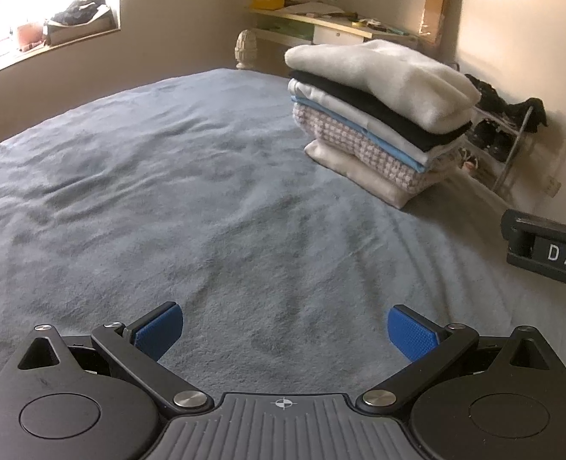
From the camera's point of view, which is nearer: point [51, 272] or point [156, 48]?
point [51, 272]
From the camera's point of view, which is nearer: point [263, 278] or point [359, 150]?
point [263, 278]
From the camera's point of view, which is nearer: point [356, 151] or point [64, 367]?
point [64, 367]
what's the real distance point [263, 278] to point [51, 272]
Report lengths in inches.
12.4
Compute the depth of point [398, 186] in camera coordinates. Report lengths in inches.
20.3
